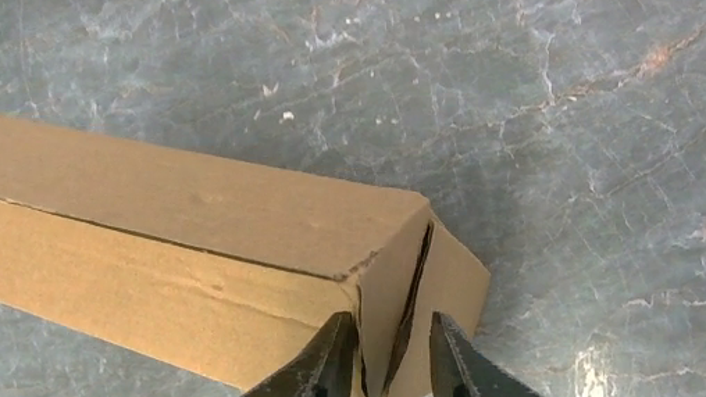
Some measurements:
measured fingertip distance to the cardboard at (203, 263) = 0.053 metres.
